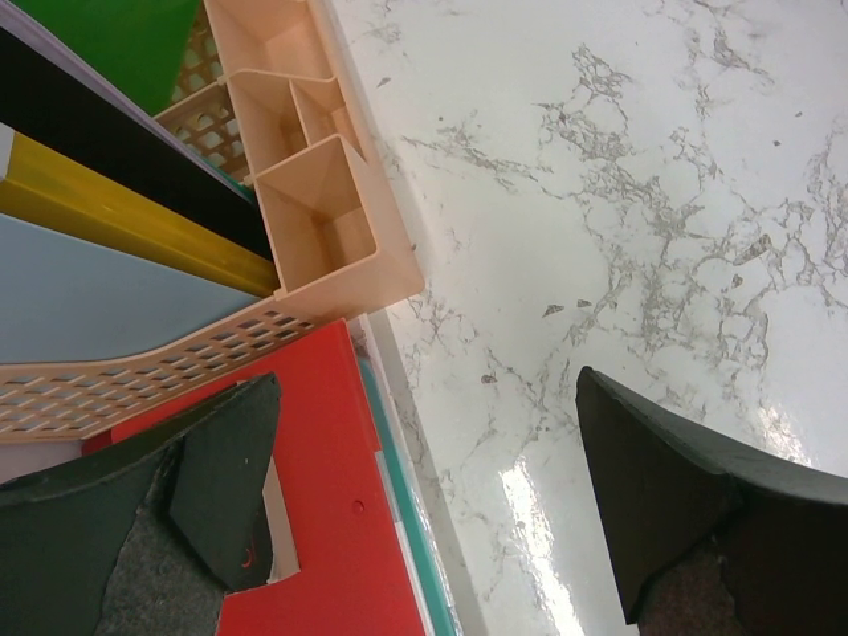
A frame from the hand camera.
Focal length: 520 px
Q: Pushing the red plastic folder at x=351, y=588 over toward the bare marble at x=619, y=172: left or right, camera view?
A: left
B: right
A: B
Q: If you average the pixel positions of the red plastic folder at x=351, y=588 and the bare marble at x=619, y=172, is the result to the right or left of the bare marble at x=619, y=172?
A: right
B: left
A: B
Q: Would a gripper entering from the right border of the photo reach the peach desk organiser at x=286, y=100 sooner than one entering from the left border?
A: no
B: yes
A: A
